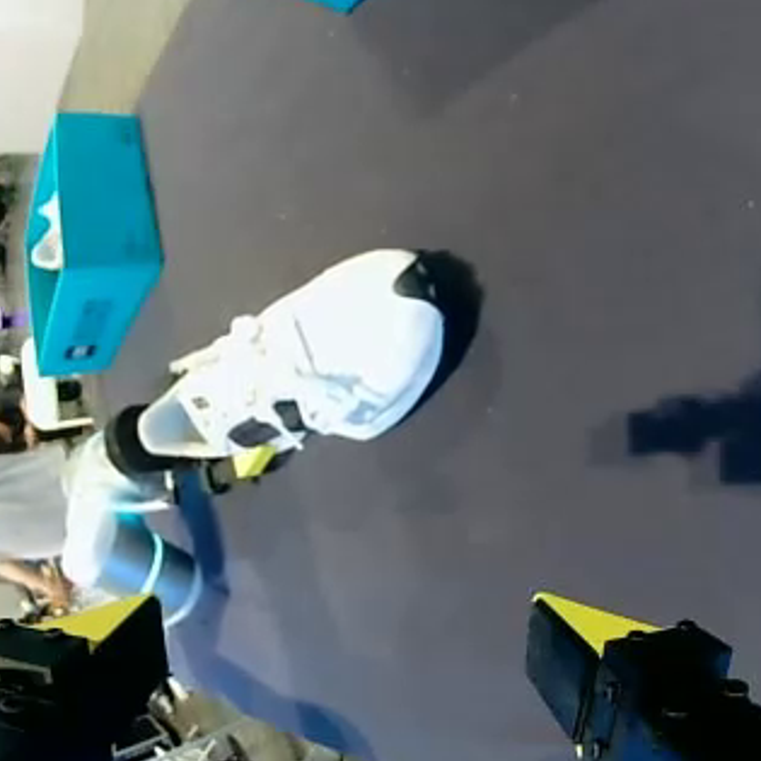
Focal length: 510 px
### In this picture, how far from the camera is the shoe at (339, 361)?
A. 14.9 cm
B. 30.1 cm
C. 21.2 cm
B

